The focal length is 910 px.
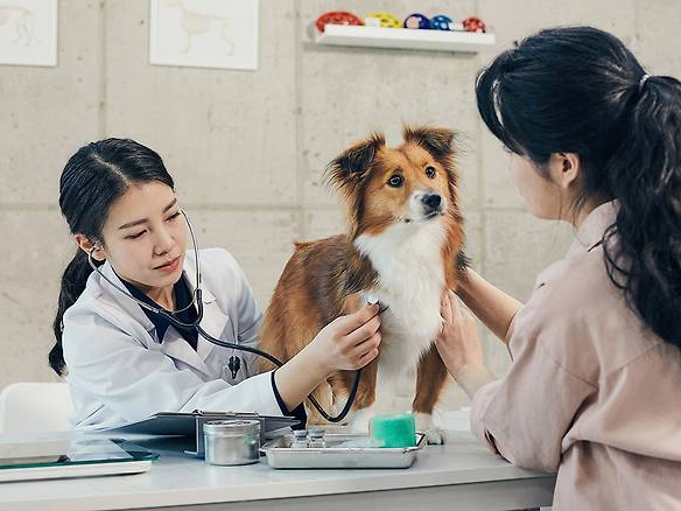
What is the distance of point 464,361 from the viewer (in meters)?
1.65

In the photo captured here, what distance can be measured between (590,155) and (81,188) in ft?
3.38

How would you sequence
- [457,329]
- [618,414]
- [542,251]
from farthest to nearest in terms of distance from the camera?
[542,251]
[457,329]
[618,414]

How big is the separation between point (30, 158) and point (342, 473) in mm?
2791

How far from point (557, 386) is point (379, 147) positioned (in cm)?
64

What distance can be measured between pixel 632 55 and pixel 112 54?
9.43ft

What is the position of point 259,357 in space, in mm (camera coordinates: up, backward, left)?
(-211, -1875, 168)

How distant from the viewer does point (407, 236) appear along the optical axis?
167 centimetres

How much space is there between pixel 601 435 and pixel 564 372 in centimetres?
9

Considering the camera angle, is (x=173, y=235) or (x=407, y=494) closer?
(x=407, y=494)

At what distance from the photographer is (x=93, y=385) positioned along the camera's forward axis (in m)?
1.74

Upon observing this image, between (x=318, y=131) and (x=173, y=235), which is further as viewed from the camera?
(x=318, y=131)

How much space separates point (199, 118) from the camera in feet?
12.8

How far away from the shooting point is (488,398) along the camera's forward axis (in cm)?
137

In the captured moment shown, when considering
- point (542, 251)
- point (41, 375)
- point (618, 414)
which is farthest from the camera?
point (542, 251)

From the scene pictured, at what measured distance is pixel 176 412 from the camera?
1.55 meters

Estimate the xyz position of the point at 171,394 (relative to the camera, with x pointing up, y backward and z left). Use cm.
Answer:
(-25, -165, 31)

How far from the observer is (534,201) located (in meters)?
1.43

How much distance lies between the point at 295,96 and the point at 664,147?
115 inches

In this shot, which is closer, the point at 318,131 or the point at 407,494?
the point at 407,494

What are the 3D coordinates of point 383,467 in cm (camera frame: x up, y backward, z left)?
(-31, -135, -6)

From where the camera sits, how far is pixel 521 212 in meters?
4.33

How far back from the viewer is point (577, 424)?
124cm
